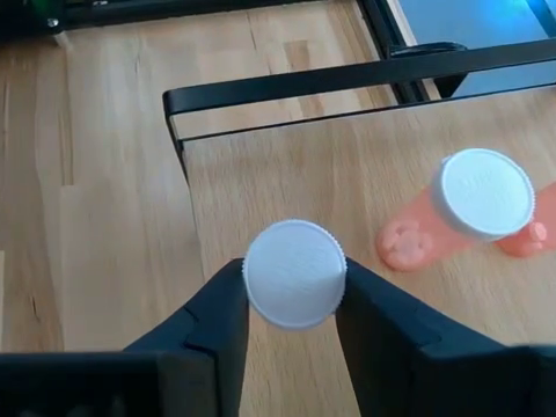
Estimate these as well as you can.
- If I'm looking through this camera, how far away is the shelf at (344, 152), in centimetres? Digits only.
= 17.5
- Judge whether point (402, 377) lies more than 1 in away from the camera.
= yes
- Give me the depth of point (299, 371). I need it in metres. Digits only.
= 0.141
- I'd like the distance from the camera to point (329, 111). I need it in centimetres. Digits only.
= 35.4
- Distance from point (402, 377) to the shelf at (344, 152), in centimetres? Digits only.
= 12.3
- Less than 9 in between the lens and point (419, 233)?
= yes
